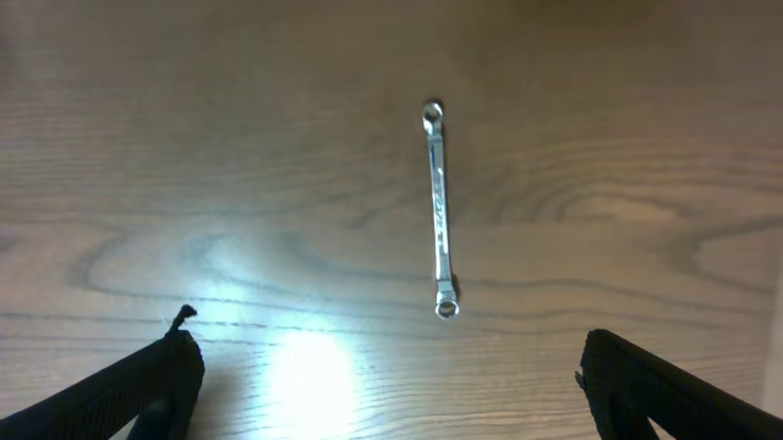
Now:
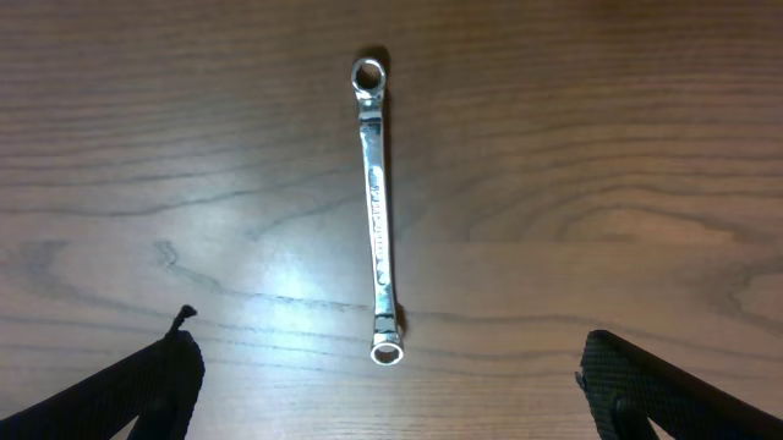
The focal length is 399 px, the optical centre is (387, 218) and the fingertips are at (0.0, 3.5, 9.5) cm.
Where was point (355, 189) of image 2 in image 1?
[423, 187]
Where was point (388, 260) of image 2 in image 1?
[446, 237]
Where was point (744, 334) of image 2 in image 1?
[704, 289]
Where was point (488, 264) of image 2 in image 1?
[514, 240]
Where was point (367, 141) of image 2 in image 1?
[432, 152]
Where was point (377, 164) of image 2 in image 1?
[439, 168]
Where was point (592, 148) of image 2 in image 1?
[573, 155]
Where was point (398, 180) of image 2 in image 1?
[450, 180]
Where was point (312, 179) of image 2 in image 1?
[391, 182]
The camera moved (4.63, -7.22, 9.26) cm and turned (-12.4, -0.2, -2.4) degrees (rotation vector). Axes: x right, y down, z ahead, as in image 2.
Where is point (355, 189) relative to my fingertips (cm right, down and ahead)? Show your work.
Same point in image 1: (423, 187)
Lens distortion: small
Without the rotation = (423, 187) rotated by (12.4, 0.2, 2.4) degrees = (429, 99)
Shift in y = 99 - 189 = -90 px
Pixels from centre = 99 - 218 = -119 px
Depth = (focal length * move down - pixels from centre * move ahead) / shift = (399 * (-7.22) - (-119) * 9.26) / (-90) = (-2880.78 - (-1101.94)) / (-90) = -1778.84 / (-90) = 19.8 cm
Right of the camera = (x - centre x) * depth / focal length = (355 - 387) * 19.8 / 399 = -1.6 cm
Down from the camera = (y - centre y) * depth / focal length = (189 - 218) * 19.8 / 399 = -1.4 cm
From the fingertips = (right, down, depth) - fingertips = (-1.6, -1.4, 19.8) - (0.0, 3.5, 9.5) = (-1.6, -4.9, 10.3) cm
Would closing now pinch that exact spot? no
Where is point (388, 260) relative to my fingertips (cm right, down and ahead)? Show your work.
Same point in image 1: (446, 237)
Lens distortion: small
Without the rotation = (446, 237) rotated by (12.4, 0.2, 2.4) degrees = (449, 153)
Shift in y = 153 - 260 = -107 px
Pixels from centre = 153 - 218 = -65 px
Depth = (focal length * move down - pixels from centre * move ahead) / shift = (399 * (-7.22) - (-65) * 9.26) / (-107) = (-2880.78 - (-601.9)) / (-107) = -2278.88 / (-107) = 21.3 cm
Right of the camera = (x - centre x) * depth / focal length = (388 - 387) * 21.3 / 399 = 0.1 cm
Down from the camera = (y - centre y) * depth / focal length = (260 - 218) * 21.3 / 399 = 2.2 cm
From the fingertips = (right, down, depth) - fingertips = (0.1, 2.2, 21.3) - (0.0, 3.5, 9.5) = (0.1, -1.3, 11.8) cm
Would closing now pinch that exact spot? no
